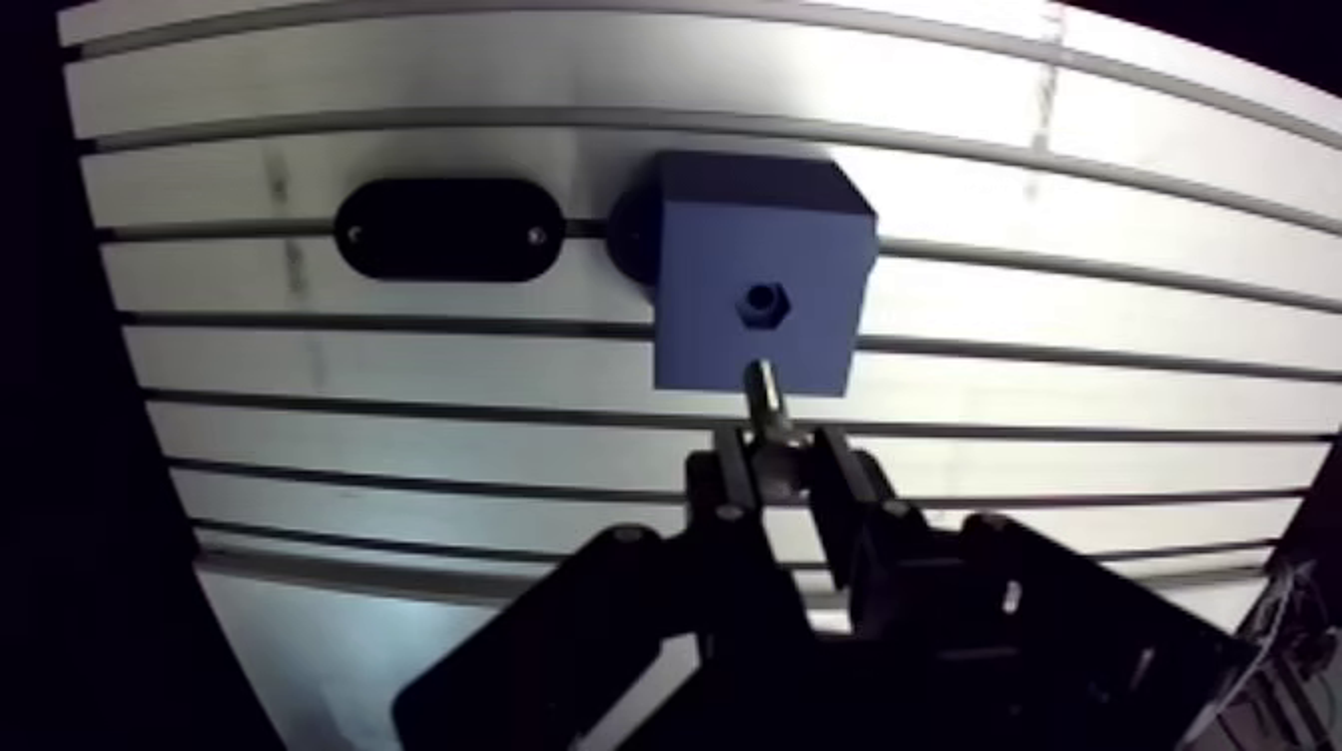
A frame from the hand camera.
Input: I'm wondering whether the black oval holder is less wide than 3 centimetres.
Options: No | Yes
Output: No
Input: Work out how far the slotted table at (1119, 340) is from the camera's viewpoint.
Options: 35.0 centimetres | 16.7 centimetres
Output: 35.0 centimetres
